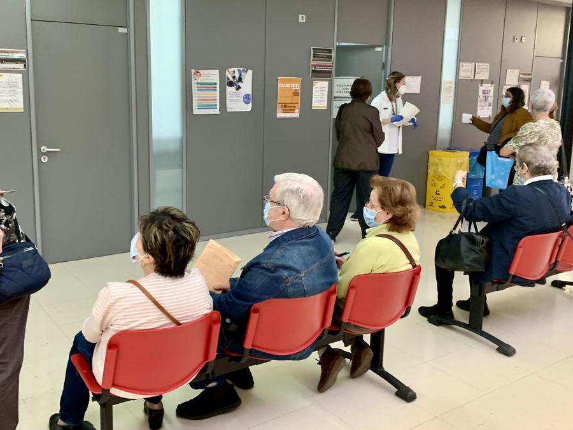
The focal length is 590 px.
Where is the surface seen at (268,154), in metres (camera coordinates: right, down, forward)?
(-0.19, -0.65, 6.40)

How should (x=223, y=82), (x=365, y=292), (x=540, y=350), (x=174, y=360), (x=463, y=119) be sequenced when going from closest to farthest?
(x=174, y=360) < (x=365, y=292) < (x=540, y=350) < (x=223, y=82) < (x=463, y=119)

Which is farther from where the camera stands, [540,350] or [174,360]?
[540,350]

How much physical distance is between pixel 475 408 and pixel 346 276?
903 millimetres

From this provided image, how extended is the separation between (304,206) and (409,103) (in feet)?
16.7

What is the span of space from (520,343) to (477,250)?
0.68 metres

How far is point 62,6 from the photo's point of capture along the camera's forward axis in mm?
4826

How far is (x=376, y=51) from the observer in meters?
7.46

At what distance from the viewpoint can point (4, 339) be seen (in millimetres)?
2172

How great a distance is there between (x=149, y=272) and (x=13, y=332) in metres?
0.56

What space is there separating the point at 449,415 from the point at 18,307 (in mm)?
2020

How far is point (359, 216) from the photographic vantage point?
6608mm

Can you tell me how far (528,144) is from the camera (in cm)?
385

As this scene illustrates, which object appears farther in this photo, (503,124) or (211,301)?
(503,124)

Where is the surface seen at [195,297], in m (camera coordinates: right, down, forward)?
(-0.34, 0.31, 2.22)

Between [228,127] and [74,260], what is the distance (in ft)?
6.55

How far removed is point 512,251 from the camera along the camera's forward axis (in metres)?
3.69

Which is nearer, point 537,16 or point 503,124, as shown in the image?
point 503,124

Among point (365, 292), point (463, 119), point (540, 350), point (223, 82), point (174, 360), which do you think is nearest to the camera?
point (174, 360)

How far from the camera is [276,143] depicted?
6440 millimetres

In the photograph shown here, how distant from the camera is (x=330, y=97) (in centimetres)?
681

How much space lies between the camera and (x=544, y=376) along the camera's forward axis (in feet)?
11.0

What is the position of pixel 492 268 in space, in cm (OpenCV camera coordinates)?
(127, 33, 375)
